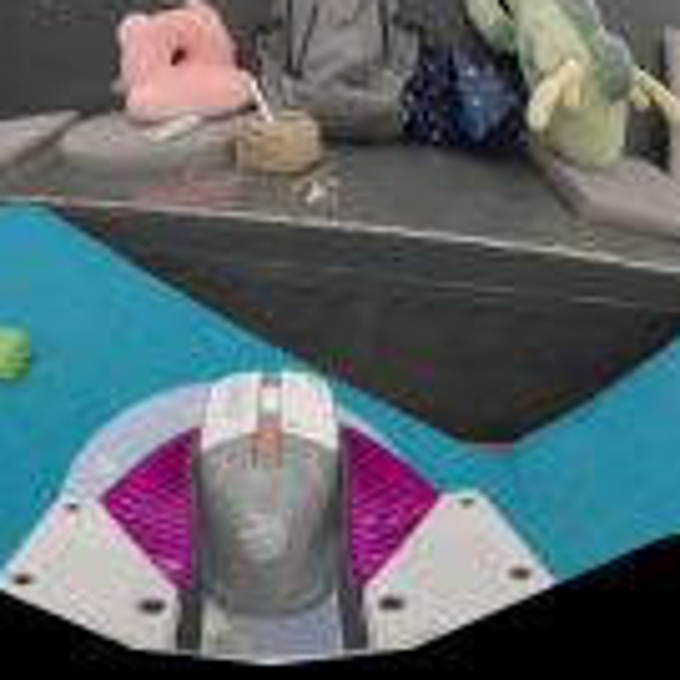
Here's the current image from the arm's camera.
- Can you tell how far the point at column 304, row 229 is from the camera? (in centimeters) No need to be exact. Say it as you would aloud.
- Fifty-three centimetres.
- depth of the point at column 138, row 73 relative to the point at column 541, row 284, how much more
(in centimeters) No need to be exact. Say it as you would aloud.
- Twenty-two centimetres.
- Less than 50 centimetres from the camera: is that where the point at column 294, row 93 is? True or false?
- False.
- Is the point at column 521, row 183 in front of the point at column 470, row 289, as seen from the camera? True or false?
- False.
